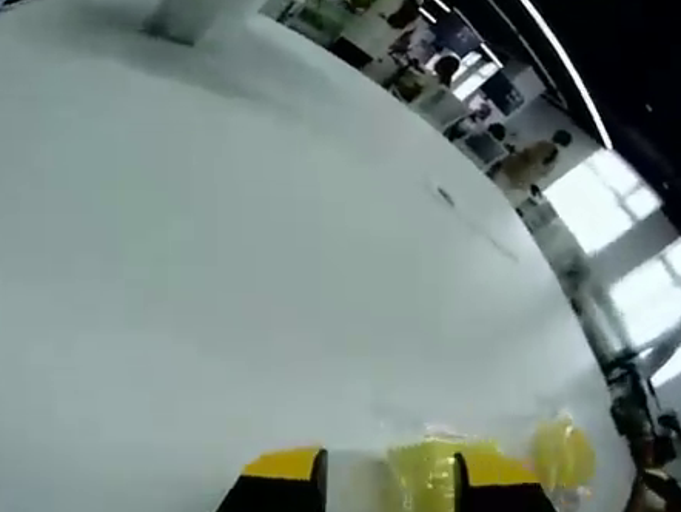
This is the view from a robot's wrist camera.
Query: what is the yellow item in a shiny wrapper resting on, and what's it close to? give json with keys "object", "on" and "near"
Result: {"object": "yellow item in shiny wrapper", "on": "white table", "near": "gripper fingers"}
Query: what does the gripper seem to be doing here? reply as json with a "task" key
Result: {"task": "reaching for or picking up a yellow wrapped item"}
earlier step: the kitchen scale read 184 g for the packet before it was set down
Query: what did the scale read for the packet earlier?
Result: the scale read 184 g.
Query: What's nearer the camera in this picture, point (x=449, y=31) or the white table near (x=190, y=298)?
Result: The white table near (x=190, y=298)
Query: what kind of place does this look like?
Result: a busy indoor office or lab
